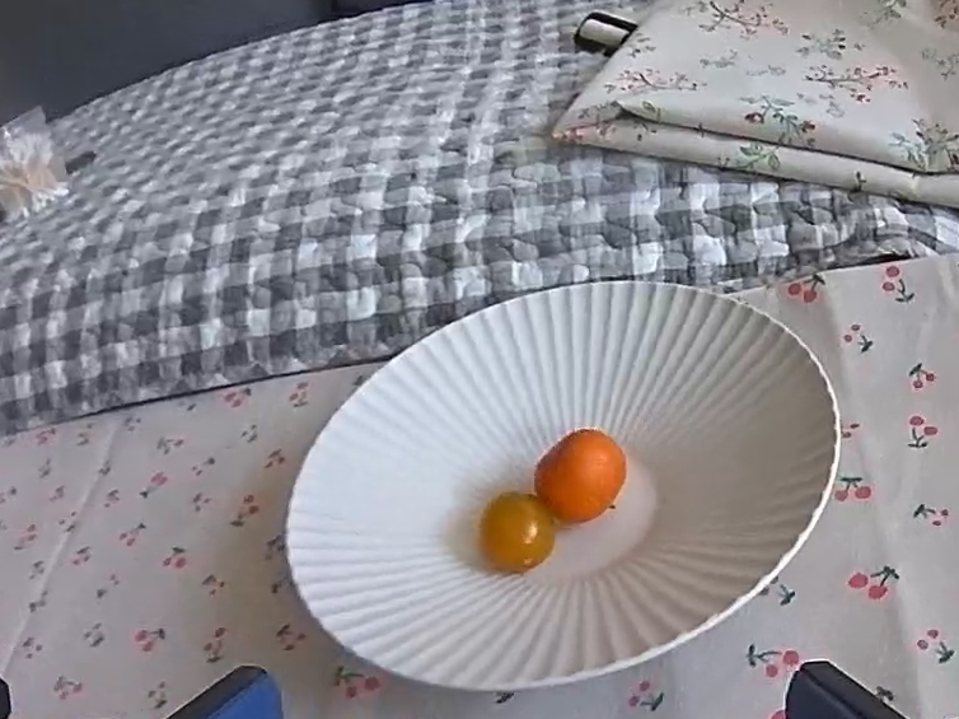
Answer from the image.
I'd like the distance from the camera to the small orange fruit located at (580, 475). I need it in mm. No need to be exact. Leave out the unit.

357

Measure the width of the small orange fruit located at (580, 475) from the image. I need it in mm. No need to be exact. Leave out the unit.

36

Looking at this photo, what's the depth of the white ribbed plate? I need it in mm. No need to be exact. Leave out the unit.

374

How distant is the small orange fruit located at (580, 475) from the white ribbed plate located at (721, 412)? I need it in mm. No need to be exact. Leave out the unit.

65

